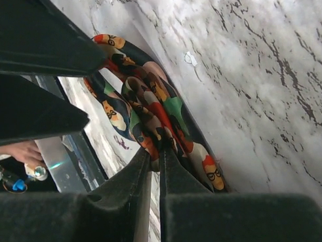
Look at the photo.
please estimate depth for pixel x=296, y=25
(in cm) Close to 7.0 cm.
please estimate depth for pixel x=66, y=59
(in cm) Close to 10.6 cm.
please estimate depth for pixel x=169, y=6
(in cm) Close to 10.8 cm.
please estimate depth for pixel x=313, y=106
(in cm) Close to 7.5 cm.
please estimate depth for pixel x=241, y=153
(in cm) Close to 10.8 cm.
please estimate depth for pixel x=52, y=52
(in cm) Close to 10.5 cm.
